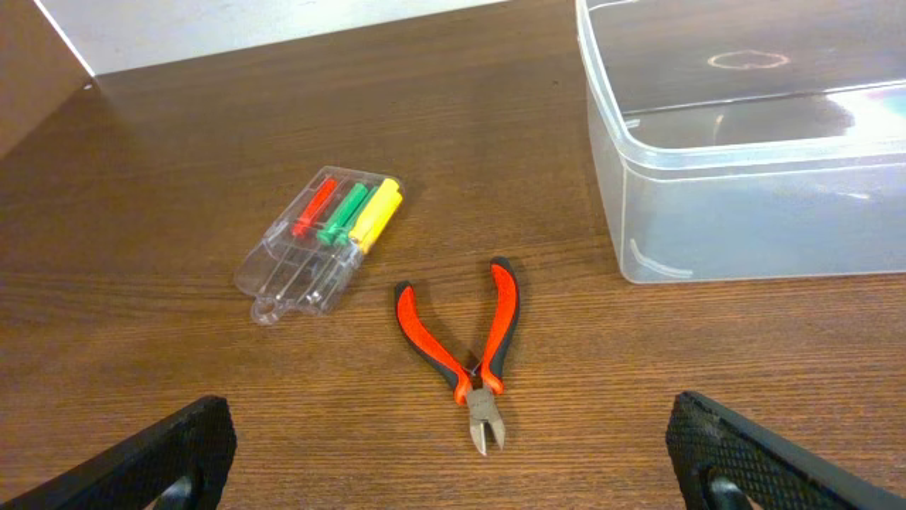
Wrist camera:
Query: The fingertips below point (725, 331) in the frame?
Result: yes
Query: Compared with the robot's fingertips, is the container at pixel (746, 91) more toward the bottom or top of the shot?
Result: top
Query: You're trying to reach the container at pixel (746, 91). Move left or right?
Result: right
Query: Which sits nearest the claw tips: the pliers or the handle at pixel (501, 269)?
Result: pliers
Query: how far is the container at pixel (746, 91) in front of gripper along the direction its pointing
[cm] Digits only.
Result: 27.2
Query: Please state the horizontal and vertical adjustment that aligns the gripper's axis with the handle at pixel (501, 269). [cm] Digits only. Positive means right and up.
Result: 2.8, -5.0
